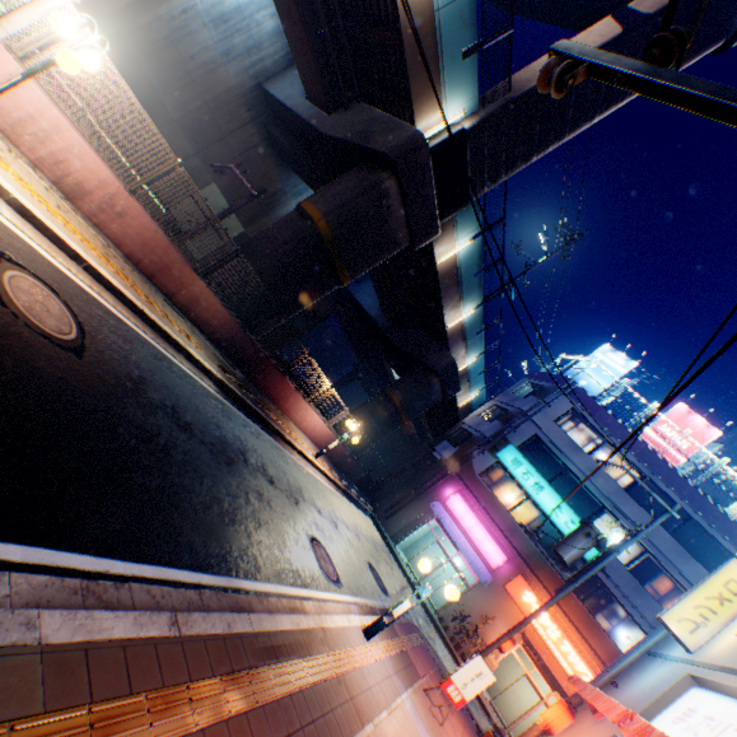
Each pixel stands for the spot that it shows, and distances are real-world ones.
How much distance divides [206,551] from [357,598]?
662 centimetres

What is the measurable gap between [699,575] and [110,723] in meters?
26.9

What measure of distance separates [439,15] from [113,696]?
1549 cm

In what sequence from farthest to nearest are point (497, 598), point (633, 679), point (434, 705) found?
1. point (497, 598)
2. point (633, 679)
3. point (434, 705)

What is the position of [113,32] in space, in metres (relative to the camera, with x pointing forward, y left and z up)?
(14.96, 9.32, 12.29)

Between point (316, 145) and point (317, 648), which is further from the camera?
point (316, 145)

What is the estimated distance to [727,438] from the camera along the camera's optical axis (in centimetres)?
6649

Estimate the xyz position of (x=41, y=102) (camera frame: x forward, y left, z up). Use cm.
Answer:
(696, 558, 453)

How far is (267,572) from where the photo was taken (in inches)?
261

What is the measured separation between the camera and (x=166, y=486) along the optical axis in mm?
5377

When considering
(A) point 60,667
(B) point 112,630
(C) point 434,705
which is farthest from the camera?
(C) point 434,705

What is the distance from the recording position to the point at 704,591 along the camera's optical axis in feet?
34.3

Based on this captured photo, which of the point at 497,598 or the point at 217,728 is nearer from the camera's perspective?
the point at 217,728

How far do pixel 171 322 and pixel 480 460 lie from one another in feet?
70.6

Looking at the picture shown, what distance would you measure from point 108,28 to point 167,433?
17.8 metres

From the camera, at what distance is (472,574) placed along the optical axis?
23.4 metres

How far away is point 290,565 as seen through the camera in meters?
7.73

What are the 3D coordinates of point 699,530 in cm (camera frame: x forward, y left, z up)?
(2199, -1787, -875)

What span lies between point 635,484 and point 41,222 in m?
28.7

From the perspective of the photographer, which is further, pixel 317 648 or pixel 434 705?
pixel 434 705

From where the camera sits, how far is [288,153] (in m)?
18.2

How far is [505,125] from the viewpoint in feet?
47.7

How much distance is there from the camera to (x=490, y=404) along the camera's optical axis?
99.3ft
